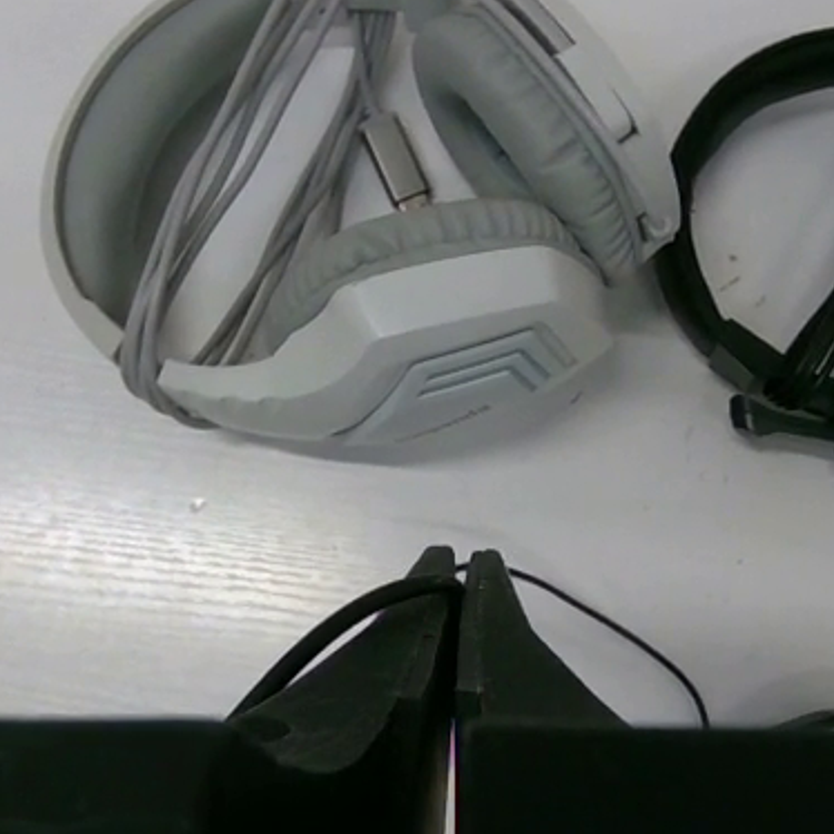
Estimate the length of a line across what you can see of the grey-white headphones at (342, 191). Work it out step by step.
Real size ≈ 20.4 cm
Endpoints: (55, 277), (641, 103)
Apparent size = √((641 − 55)² + (277 − 103)²) = 611 px
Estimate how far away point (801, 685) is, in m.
0.33
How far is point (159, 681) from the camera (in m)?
0.32
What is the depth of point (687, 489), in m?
0.34
